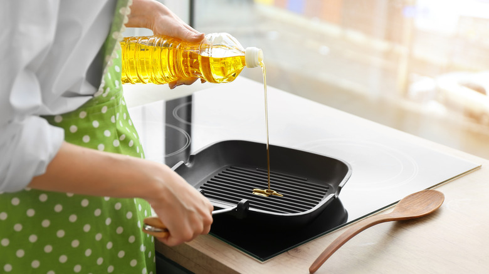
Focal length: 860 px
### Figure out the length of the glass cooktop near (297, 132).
around 63 cm

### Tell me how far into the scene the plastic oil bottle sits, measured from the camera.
around 135 cm

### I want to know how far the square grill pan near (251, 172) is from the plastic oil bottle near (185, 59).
around 22 cm

